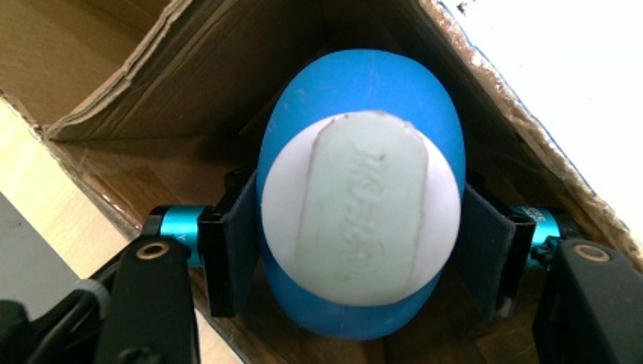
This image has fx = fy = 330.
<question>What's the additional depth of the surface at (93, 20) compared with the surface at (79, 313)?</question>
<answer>10.2cm</answer>
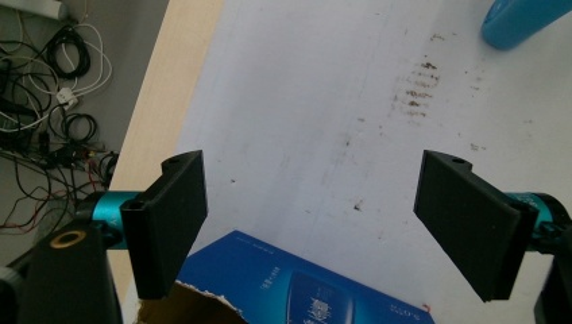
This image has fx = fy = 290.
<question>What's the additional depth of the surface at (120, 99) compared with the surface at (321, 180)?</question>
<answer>81.6cm</answer>
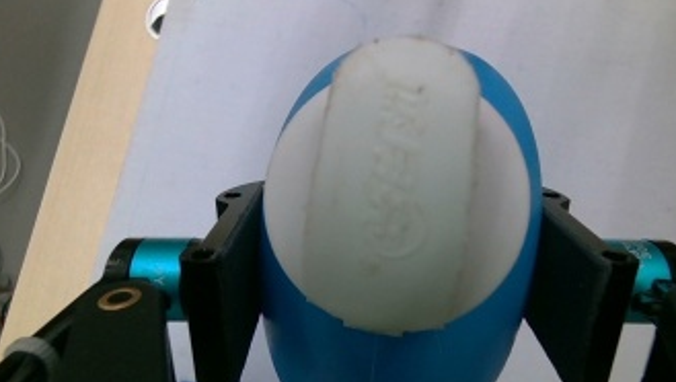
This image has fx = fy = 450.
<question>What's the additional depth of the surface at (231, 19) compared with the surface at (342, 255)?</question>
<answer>37.4cm</answer>
